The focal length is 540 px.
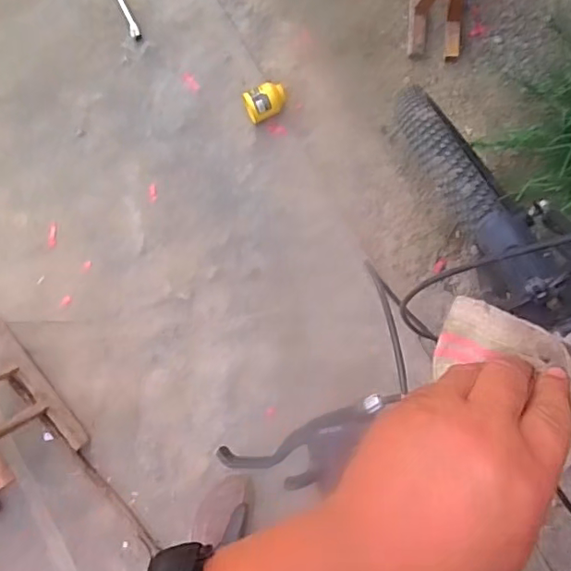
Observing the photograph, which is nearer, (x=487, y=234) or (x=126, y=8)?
(x=487, y=234)

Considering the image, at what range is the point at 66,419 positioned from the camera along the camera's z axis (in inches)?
41.21

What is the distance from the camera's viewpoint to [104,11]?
112.6cm

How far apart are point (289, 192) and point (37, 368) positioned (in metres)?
0.606

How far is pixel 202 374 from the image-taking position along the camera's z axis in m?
1.069

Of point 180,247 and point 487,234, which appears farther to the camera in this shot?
point 180,247

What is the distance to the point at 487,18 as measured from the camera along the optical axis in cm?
113.0

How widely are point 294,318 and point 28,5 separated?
866 millimetres

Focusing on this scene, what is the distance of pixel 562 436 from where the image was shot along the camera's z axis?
247 mm

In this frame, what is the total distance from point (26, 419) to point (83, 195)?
0.451 metres

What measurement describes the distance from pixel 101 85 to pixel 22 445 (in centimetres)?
73.9

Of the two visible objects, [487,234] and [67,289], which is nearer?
[487,234]

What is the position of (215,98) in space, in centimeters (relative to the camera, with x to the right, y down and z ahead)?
(-14.5, -38.9, 112.1)

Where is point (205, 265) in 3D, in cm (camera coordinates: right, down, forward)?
(-16.0, -4.0, 107.8)

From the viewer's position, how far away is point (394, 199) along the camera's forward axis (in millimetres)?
1081

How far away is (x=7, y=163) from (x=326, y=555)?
112.0 cm

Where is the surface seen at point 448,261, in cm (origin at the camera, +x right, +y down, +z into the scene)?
(32.2, -4.6, 106.3)

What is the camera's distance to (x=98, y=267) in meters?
1.086

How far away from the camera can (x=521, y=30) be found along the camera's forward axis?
1.122 m

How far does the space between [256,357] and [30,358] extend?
441 millimetres

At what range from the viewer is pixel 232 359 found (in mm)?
1071
